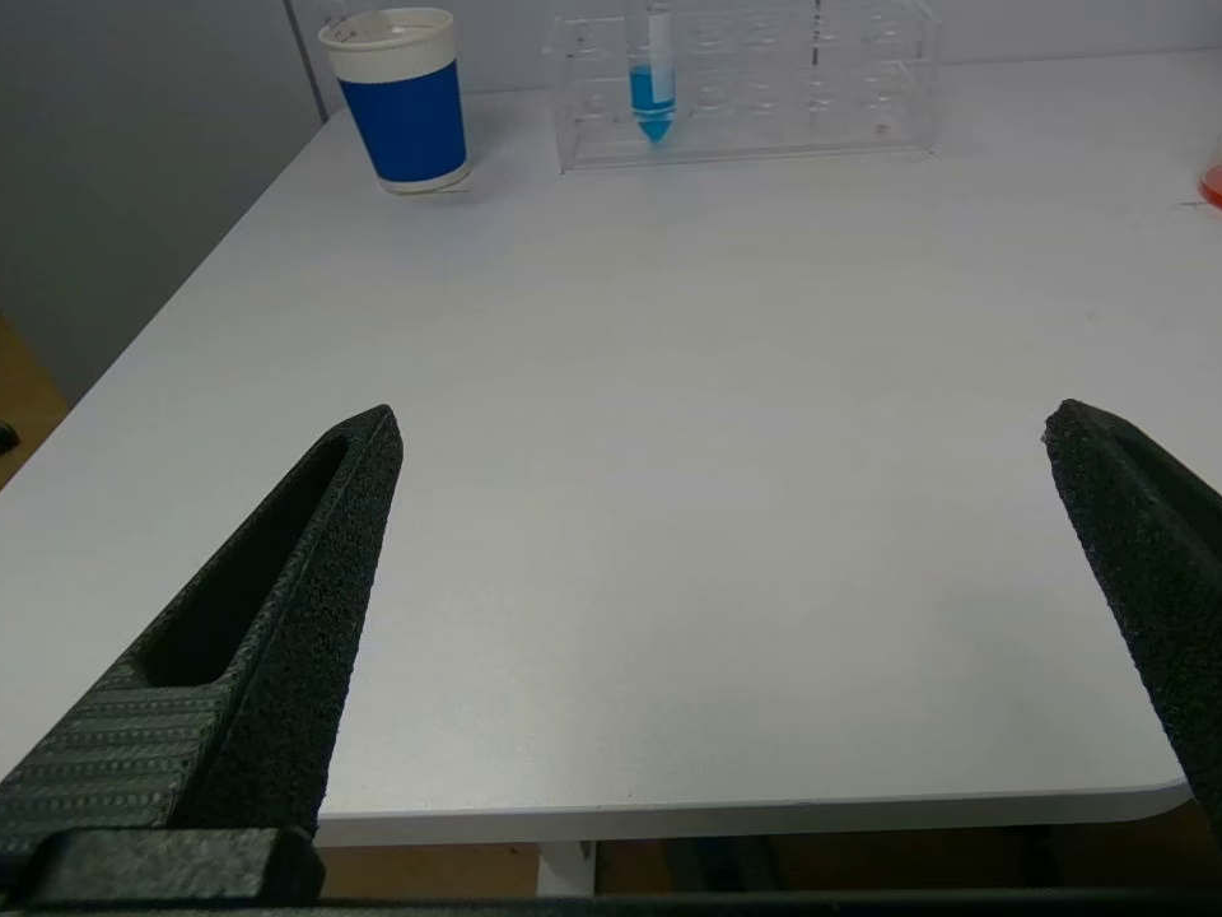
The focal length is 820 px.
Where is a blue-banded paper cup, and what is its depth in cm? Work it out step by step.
Position in the image: (391, 46)
Edges: (349, 106), (459, 95)
Apparent size = sqrt((459 - 349)^2 + (106 - 95)^2) = 111 px
Real size: about 6.5 cm
Depth = focal length * real size / apparent size = 820 * 6.5 / 111 = 48.0 cm
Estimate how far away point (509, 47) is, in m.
0.661
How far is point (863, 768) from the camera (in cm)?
21.5
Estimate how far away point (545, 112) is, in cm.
62.8
